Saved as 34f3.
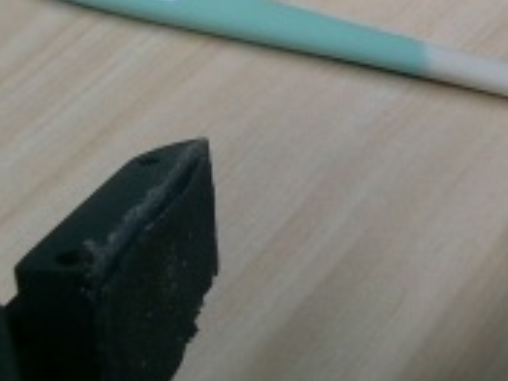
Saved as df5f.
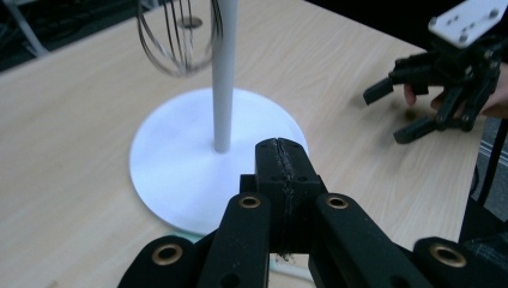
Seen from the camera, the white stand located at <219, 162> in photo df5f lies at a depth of 30.1 cm.
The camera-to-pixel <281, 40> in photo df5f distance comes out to 48.2 cm.
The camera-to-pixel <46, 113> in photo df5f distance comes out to 33.6 cm.
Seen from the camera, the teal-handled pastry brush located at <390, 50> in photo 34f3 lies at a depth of 15.0 cm.
